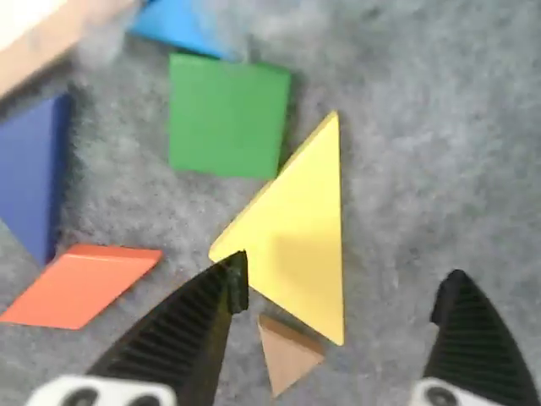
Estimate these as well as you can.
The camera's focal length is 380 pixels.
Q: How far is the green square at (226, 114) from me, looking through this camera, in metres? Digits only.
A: 0.122
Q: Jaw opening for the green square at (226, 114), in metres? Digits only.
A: 0.037
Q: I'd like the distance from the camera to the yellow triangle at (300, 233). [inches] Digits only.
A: 5.5
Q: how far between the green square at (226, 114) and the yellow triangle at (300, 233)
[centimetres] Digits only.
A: 5.0
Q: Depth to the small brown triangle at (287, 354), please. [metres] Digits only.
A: 0.171
